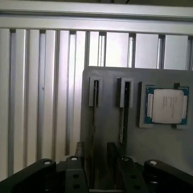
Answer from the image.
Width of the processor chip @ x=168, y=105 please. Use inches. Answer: 2.0 inches wide.
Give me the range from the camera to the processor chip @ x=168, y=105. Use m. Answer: The camera is 0.192 meters from the processor chip @ x=168, y=105.
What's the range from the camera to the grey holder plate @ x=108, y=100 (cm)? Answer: Close to 20.6 centimeters.
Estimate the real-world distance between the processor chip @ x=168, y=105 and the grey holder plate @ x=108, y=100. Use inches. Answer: Around 2.9 inches, point to point.
